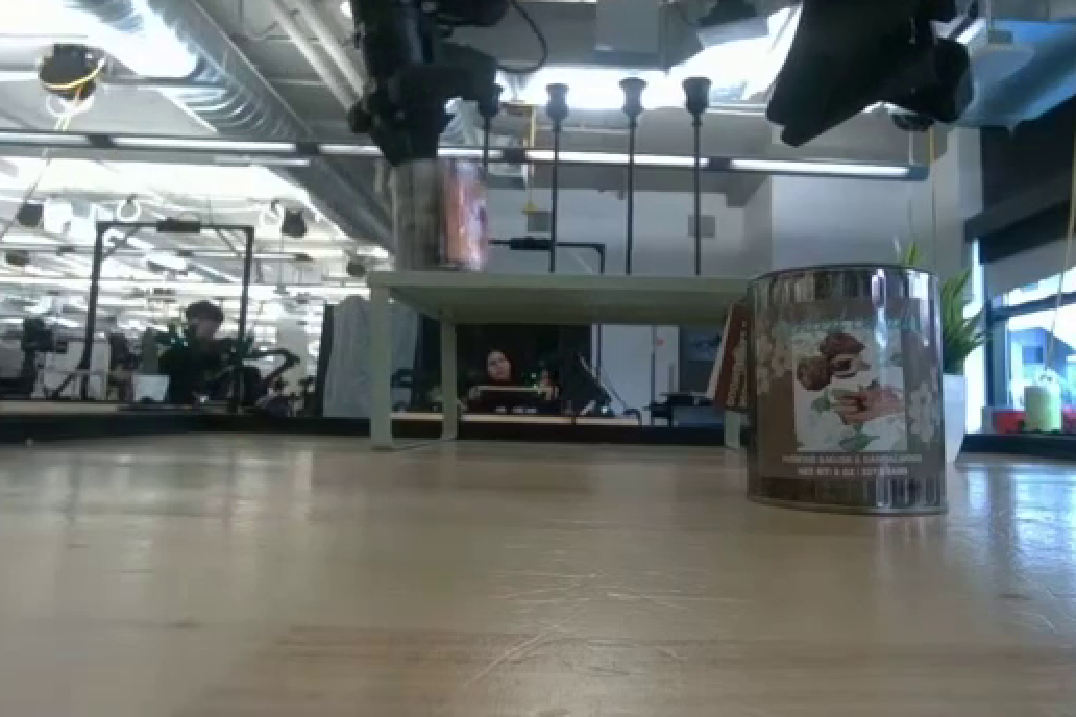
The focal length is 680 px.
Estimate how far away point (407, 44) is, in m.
0.547
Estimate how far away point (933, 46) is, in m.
0.347
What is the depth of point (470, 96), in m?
0.512
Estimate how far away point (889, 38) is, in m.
0.339
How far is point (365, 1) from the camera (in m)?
0.537
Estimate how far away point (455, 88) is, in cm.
50.6
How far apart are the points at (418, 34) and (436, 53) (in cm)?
2.0
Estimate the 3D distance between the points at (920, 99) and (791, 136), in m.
0.107
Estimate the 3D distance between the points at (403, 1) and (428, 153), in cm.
11.7
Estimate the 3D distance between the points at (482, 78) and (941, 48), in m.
0.365
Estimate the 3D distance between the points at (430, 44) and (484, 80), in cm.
5.2
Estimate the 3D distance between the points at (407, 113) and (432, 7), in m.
0.121
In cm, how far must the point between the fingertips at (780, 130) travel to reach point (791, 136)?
0.9
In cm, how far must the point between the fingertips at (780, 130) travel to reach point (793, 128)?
1.1
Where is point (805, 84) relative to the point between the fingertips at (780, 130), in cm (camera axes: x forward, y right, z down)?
-2.1, 0.6, -1.5
